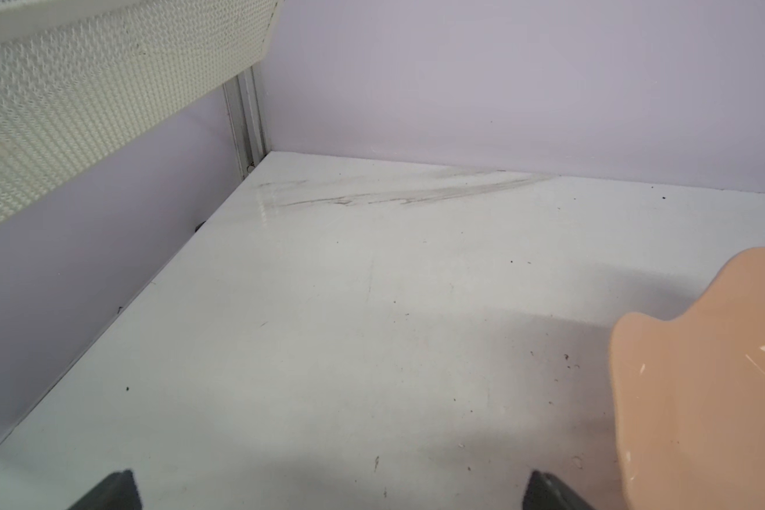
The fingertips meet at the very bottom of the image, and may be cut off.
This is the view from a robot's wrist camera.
(1) Sideways adjustment for the peach-pink scalloped bowl located at (757, 387)?
Solution: 19.9 cm to the right
(2) Looking down the gripper's axis, how far ahead of the tips is the peach-pink scalloped bowl located at (757, 387)?
Solution: 7.8 cm
